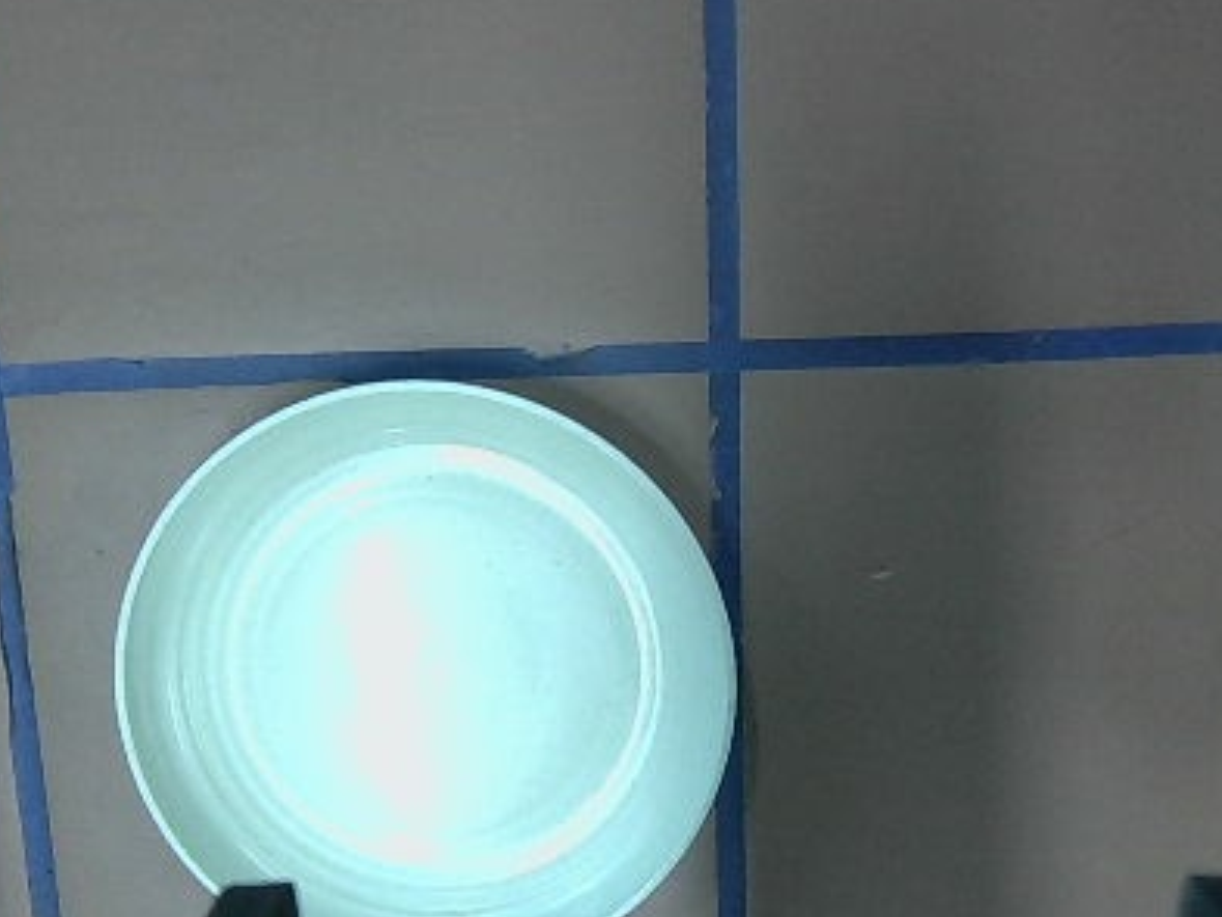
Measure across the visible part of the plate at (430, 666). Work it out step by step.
Actual size ~ 20.0 cm
Edge pixels: (165, 509), (689, 843)
Size in pixels = sqrt((689 - 165)**2 + (843 - 509)**2) = 621 px
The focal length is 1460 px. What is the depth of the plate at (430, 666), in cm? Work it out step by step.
Distance = focal length * actual size / size in pixels = 1460 * 20.0 / 621 = 47.0 cm
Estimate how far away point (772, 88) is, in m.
0.448
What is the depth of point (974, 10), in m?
0.443
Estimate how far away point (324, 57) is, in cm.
44.8
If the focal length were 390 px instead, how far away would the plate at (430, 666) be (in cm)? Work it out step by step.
Distance = focal length * actual size / size in pixels = 390 * 20.0 / 621 = 12.6 cm
